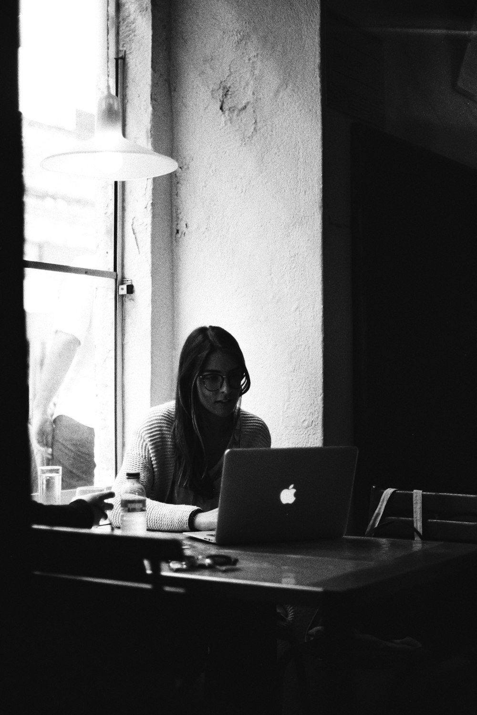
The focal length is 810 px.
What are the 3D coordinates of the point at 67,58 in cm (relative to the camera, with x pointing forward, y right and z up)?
(354, -75, 131)

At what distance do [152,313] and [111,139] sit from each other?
40.6 inches

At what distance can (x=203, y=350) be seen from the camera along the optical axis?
9.69ft

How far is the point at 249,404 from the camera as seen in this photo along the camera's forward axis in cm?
340

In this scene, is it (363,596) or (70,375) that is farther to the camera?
(70,375)

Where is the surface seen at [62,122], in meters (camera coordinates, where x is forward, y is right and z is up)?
(3.50, -0.76, 1.02)

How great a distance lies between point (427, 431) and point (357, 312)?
0.67 meters

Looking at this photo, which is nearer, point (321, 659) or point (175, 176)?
point (321, 659)

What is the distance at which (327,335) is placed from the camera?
320cm

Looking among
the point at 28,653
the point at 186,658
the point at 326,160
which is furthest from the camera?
the point at 326,160

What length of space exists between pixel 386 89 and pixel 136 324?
1.50 meters

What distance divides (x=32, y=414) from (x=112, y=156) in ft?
3.86

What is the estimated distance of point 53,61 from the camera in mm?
3484

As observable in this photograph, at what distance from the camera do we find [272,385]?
3330 millimetres

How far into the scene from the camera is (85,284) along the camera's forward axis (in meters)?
3.60

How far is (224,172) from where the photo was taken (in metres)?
3.53

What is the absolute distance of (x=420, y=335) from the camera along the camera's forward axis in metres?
3.55

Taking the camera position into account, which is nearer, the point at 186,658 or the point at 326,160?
the point at 186,658

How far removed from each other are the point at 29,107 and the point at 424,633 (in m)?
2.54

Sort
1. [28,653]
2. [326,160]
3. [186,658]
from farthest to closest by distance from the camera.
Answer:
[326,160], [186,658], [28,653]

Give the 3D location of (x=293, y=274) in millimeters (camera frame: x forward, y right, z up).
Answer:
(3258, 220, 336)

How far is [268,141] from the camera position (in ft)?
11.0

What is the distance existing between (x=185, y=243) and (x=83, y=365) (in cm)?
72
